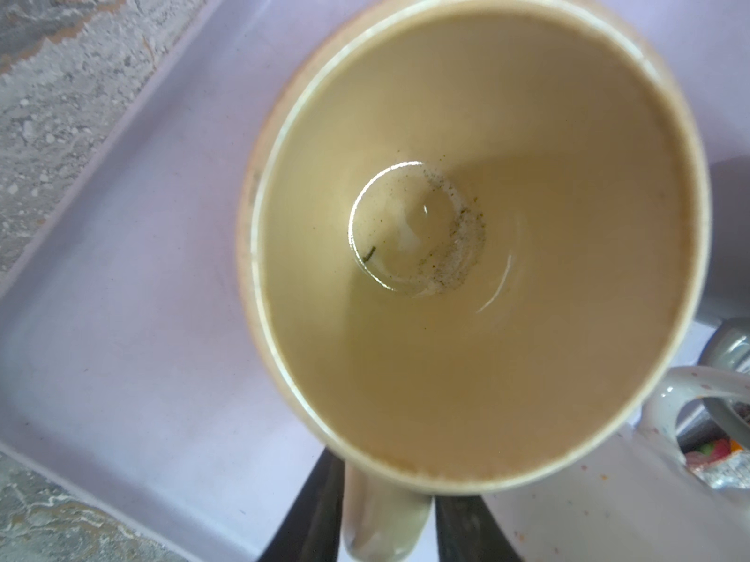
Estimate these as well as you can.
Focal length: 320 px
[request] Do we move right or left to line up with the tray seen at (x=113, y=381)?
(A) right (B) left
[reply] (B) left
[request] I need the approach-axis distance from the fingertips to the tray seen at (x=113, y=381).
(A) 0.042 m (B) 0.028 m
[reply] (A) 0.042 m
